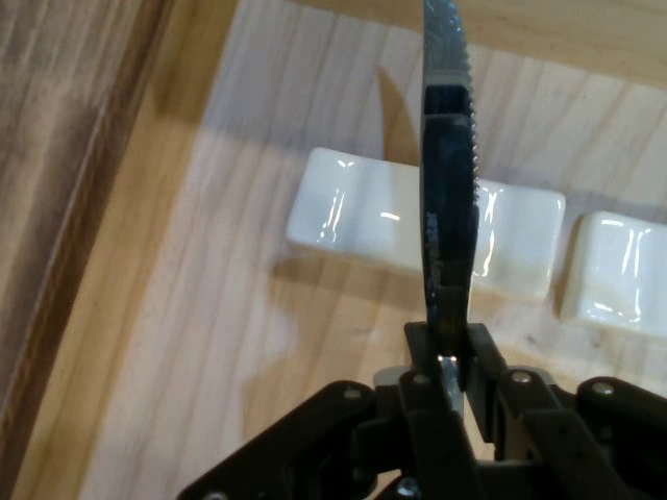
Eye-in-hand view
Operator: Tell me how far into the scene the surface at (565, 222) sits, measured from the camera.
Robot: roughly 25.5cm
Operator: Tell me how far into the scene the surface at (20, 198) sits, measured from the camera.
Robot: roughly 17.9cm
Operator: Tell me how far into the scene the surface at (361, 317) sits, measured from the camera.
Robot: roughly 27.0cm
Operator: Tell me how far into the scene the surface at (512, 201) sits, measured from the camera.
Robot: roughly 24.5cm
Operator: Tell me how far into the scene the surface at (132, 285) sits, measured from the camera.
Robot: roughly 28.8cm
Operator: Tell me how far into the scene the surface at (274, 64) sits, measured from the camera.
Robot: roughly 28.7cm
